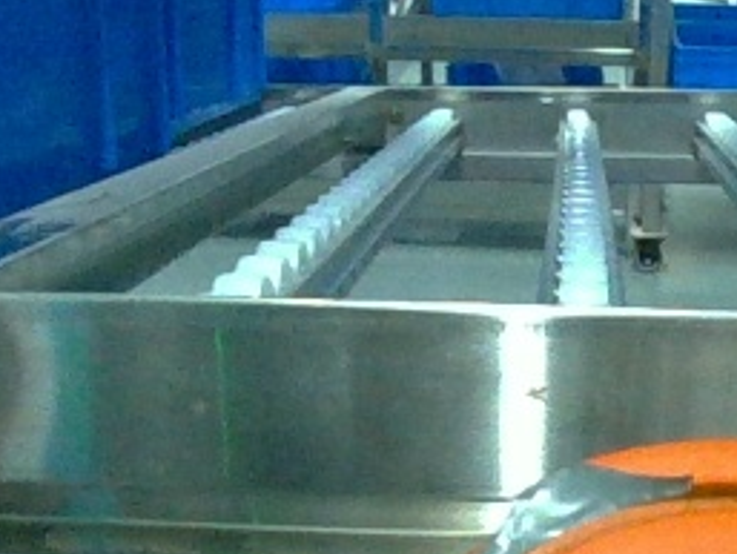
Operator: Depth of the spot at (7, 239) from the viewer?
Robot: 0.491 meters.
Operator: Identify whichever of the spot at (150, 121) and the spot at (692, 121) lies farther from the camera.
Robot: The spot at (692, 121).
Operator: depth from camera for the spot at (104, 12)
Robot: 0.742 meters.
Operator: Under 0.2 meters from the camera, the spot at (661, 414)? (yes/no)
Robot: No.
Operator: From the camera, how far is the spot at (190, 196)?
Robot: 0.680 meters.
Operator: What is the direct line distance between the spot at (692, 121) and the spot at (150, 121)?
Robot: 0.640 meters.
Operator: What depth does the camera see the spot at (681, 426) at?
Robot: 0.356 meters.
